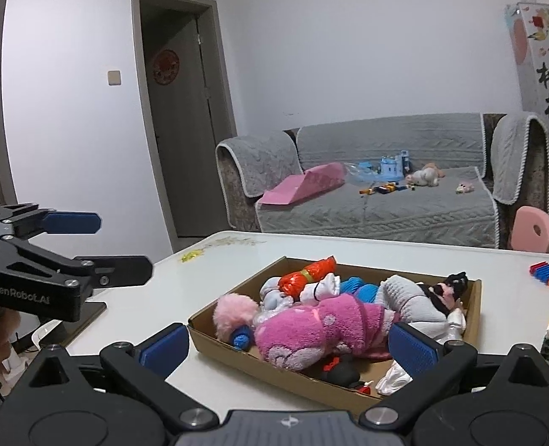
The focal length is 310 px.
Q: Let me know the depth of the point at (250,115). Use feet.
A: 7.6 ft
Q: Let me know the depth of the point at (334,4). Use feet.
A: 5.6 ft
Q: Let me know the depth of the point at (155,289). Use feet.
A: 2.0 ft
